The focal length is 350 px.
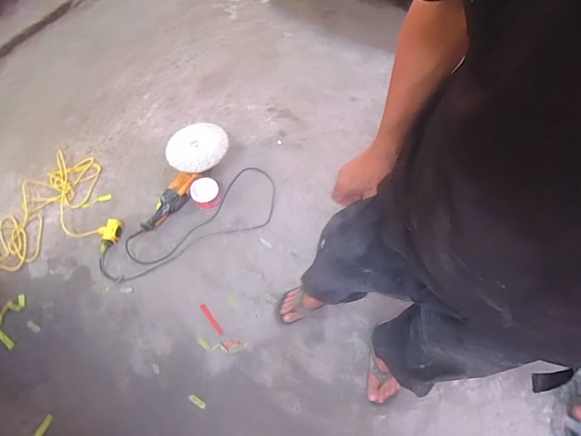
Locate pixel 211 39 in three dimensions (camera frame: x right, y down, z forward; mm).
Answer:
(-425, -964, 1907)

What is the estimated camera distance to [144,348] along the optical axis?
1132mm

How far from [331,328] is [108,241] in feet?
2.809

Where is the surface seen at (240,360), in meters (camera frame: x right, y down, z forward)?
(-0.162, 0.461, 1.143)

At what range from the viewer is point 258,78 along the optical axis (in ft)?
5.867

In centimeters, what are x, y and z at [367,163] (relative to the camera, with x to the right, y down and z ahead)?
(11.6, -8.2, 53.1)

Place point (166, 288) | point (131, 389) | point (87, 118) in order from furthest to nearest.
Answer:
point (87, 118), point (166, 288), point (131, 389)

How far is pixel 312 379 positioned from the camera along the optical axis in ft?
3.694

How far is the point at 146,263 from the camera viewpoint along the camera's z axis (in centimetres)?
126.2

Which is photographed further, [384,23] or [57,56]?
[384,23]

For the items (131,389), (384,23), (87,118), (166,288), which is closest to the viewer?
(131,389)

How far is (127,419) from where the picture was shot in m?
1.050

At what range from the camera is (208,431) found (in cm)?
103.6

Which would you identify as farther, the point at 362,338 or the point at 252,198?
the point at 252,198

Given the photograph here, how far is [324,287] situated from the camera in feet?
2.432

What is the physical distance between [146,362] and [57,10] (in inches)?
76.55

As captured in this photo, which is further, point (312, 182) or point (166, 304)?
point (312, 182)

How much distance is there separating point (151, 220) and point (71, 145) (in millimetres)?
567

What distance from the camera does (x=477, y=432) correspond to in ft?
3.501

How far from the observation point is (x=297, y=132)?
1630mm

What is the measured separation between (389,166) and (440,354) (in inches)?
16.30

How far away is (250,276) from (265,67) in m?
1.133

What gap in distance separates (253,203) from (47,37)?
148.4 cm
